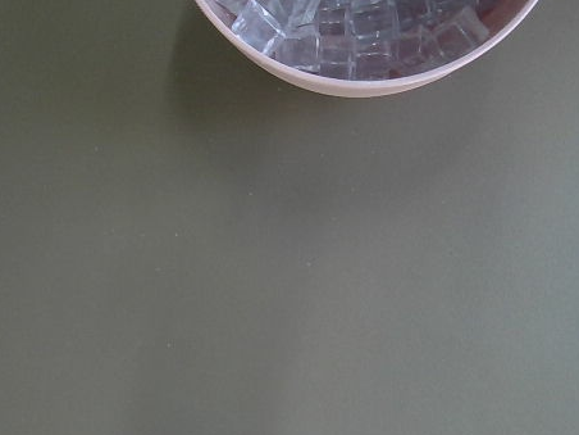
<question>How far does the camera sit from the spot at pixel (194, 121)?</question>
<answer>15.1 inches.</answer>
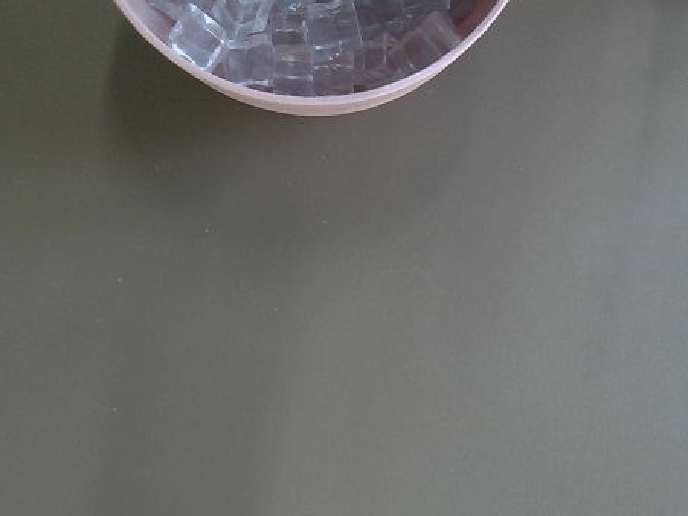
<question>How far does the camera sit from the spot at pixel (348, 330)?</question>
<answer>15.0 inches.</answer>
